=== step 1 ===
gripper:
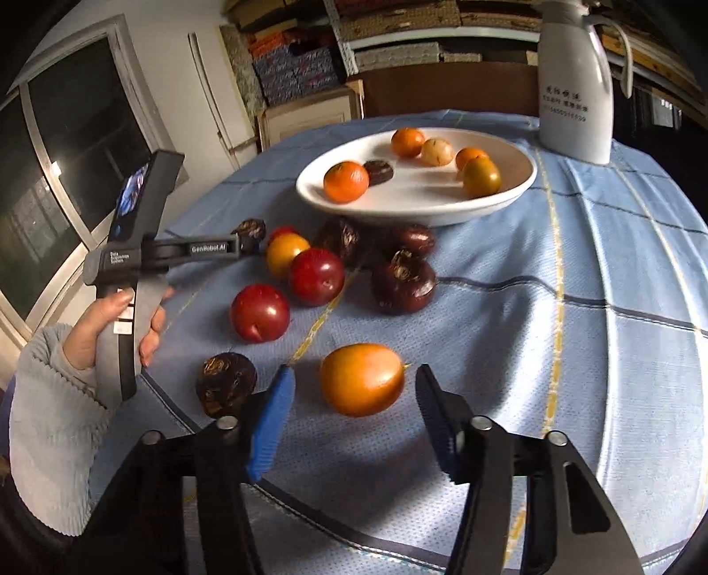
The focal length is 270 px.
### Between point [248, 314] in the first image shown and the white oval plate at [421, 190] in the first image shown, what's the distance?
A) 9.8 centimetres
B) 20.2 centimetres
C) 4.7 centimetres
B

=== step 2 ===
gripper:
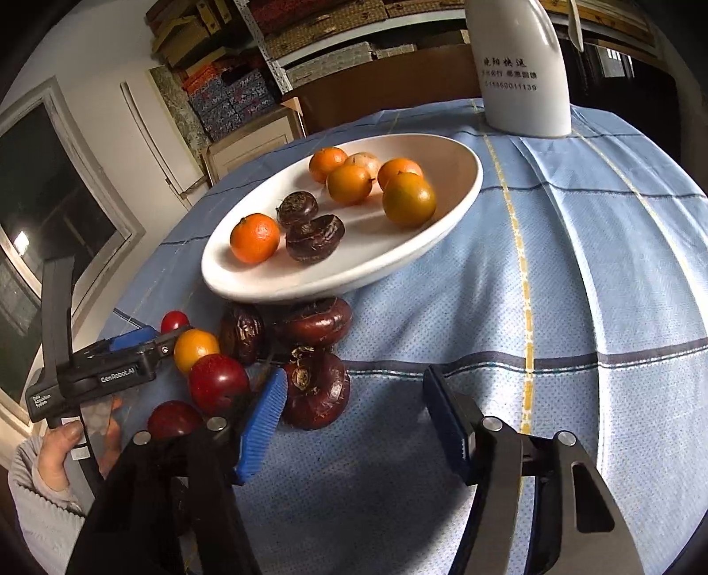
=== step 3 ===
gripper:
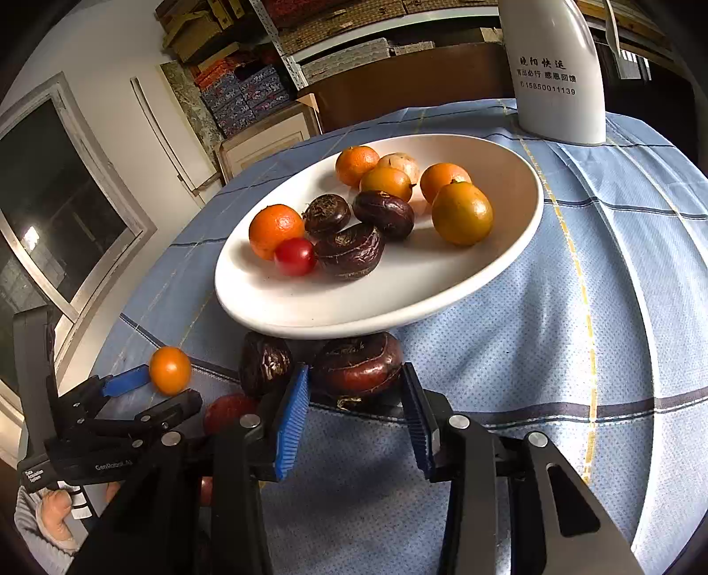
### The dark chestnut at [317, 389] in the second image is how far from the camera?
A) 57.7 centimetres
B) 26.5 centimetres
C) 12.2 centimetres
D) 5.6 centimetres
C

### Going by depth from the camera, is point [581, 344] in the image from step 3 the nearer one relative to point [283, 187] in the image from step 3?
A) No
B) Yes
B

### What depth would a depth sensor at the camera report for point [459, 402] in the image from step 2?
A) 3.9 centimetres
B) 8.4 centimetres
B

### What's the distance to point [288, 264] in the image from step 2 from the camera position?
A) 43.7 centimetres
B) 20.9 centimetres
B

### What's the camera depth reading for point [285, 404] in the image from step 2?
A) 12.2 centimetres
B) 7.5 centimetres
A

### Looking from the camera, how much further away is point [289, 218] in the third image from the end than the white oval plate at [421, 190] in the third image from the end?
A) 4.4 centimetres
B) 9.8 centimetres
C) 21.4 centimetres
A

